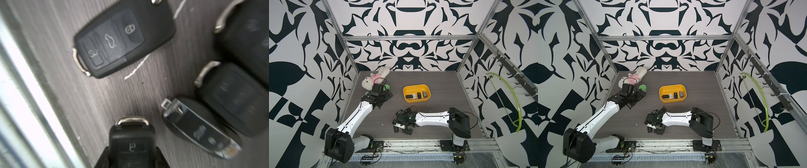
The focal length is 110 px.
What is the depth value of the black car key seen at column 132, row 143? Measure in cm.
7.4 cm.

Any idea how far the desk seen at column 101, row 94 is from the point at column 75, row 114? Measure in cm.
They're about 3.2 cm apart.

I need the actual distance from the point at column 195, row 93 to the black car key seen at column 132, row 143, not the on-screen one. Measure in cm.
Looks like 5.8 cm.

Not the pixel distance, the real one: how far is the point at column 91, row 105 from the point at column 35, row 49? Measure in cm.
Around 5.9 cm, point to point.

Of the point at column 14, row 62 and the point at column 50, row 164, which has the smaller depth?
That's the point at column 14, row 62.

